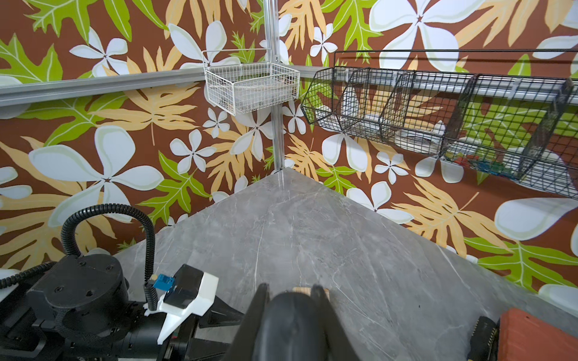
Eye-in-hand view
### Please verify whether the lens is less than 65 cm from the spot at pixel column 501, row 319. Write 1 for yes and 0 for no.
1

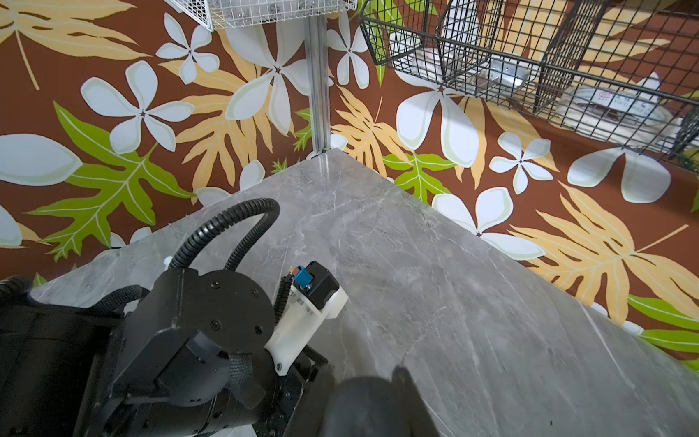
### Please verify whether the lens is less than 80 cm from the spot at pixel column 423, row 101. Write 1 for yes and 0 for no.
1

